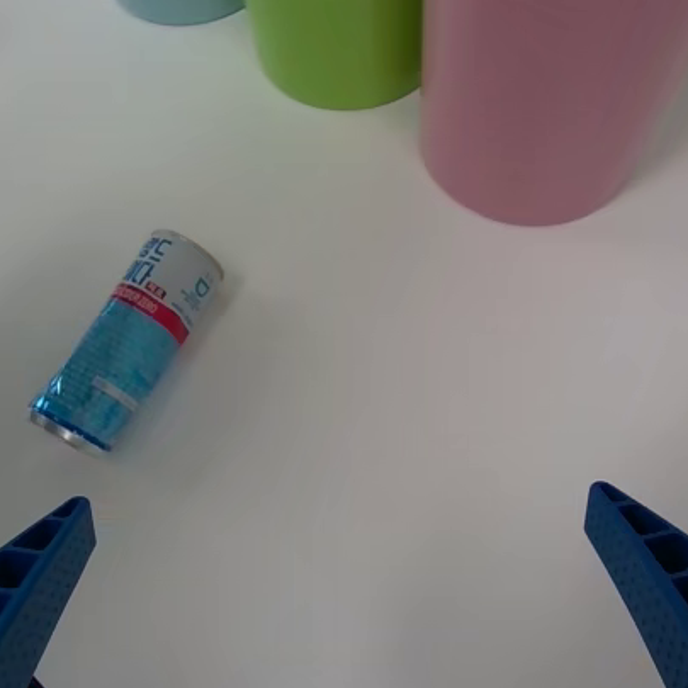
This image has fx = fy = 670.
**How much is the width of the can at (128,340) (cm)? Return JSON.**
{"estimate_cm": 5.1}

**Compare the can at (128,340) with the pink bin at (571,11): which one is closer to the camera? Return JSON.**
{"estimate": "pink bin"}

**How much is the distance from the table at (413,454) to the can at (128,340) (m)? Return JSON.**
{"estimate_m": 0.171}

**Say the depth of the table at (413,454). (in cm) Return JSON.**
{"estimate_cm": 37.7}

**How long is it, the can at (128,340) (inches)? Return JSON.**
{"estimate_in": 5.2}

